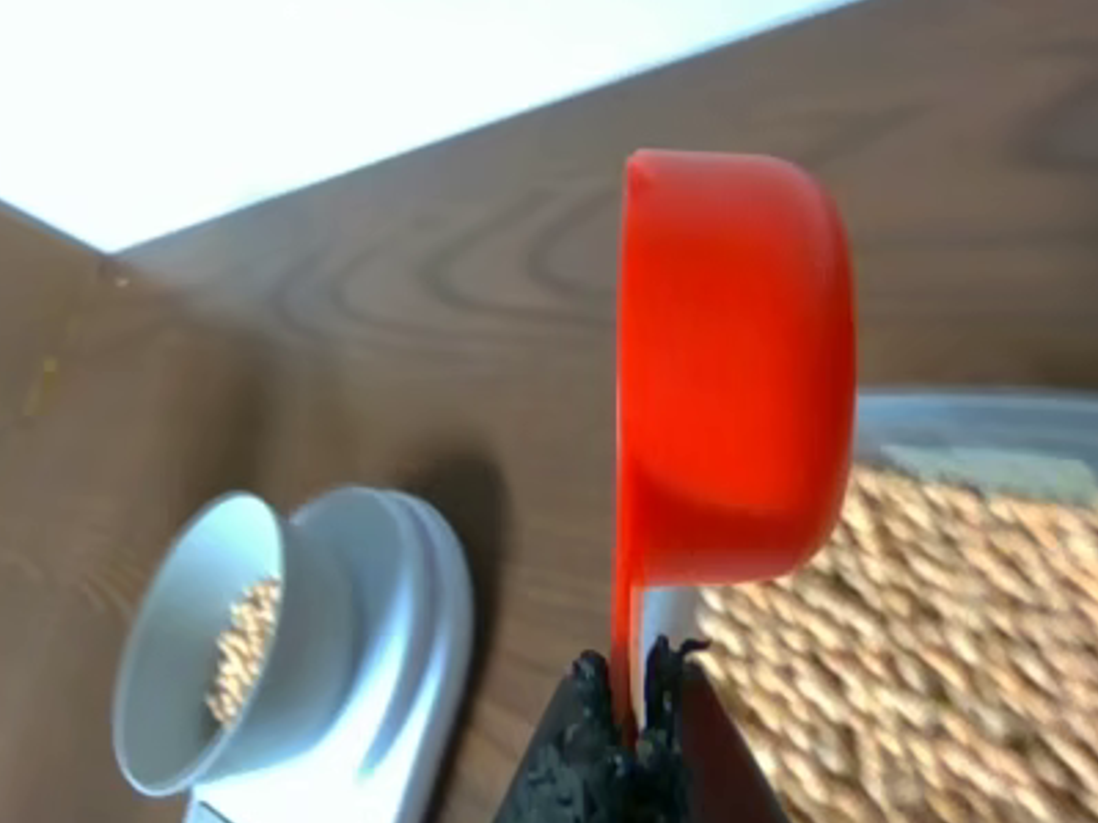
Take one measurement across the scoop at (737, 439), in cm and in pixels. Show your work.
Real size ~ 2.6 cm
Edge pixels: (618, 436), (850, 442)
Apparent size = sqrt((850 - 618)**2 + (442 - 436)**2) = 232 px
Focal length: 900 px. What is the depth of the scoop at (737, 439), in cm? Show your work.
Distance from the camera = focal length * real size / apparent size = 900 * 2.6 / 232 = 10.1 cm
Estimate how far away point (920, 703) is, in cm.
20.2
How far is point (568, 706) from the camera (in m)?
0.09
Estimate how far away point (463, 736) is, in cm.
36.1
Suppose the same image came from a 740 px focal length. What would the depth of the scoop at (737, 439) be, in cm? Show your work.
Distance from the camera = focal length * real size / apparent size = 740 * 2.6 / 232 = 8.3 cm
